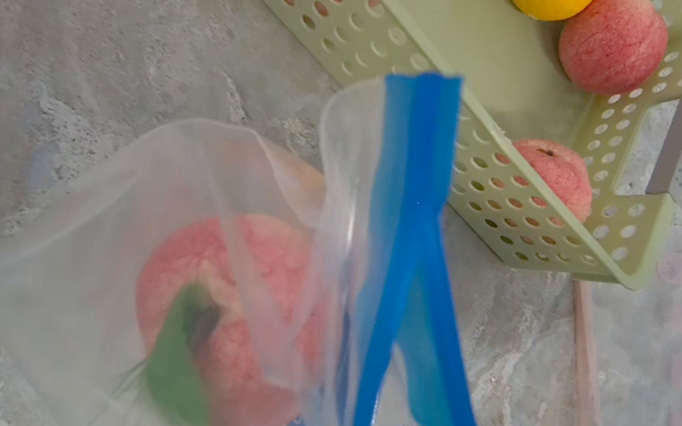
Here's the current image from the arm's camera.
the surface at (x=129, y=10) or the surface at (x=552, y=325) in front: the surface at (x=129, y=10)
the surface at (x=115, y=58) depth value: 221 mm
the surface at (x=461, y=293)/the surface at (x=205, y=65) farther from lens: the surface at (x=461, y=293)
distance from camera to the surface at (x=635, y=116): 330 mm
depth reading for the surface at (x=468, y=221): 307 mm
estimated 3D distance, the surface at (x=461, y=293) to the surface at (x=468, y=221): 41 mm
